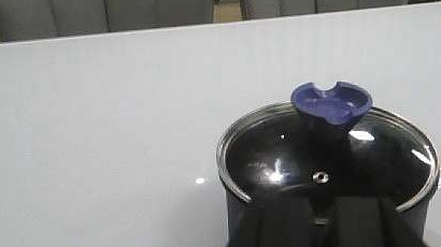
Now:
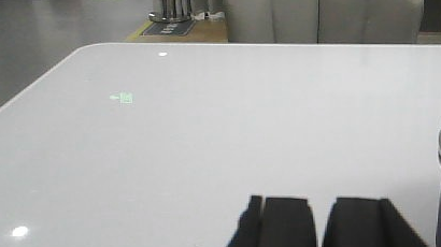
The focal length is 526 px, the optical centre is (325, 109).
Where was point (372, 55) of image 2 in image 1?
[163, 41]
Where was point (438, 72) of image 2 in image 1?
[230, 54]
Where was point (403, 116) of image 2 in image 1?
[198, 109]
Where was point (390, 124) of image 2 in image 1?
[185, 120]
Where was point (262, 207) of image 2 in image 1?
on the gripper
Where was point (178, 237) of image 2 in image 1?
out of view
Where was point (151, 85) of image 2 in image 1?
out of view
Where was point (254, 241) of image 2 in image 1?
on the gripper
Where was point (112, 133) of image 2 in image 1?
out of view
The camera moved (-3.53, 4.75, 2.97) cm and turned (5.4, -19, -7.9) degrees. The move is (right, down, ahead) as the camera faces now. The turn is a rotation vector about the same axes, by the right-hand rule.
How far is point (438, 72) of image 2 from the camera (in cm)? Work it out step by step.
In image 1: (230, 54)
Lens distortion: small
Without the rotation = (230, 54) rotated by (-5.4, 19, 7.9) degrees = (411, 104)
Parallax in y = 104 - 72 = 32 px
Pixels from centre = 104 - 109 = -5 px
Depth = (focal length * move down - pixels from centre * move ahead) / parallax = (526 * 4.75 - (-5) * 2.97) / 32 = (2498.5 - (-14.85)) / 32 = 2513.35 / 32 = 78.5 cm
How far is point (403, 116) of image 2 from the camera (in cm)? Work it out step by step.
In image 1: (198, 109)
Lens distortion: small
Without the rotation = (198, 109) rotated by (-5.4, 19, 7.9) degrees = (372, 153)
Parallax in y = 153 - 116 = 37 px
Pixels from centre = 153 - 109 = 44 px
Depth = (focal length * move down - pixels from centre * move ahead) / parallax = (526 * 4.75 - 44 * 2.97) / 37 = (2498.5 - 130.68) / 37 = 2367.82 / 37 = 64.0 cm
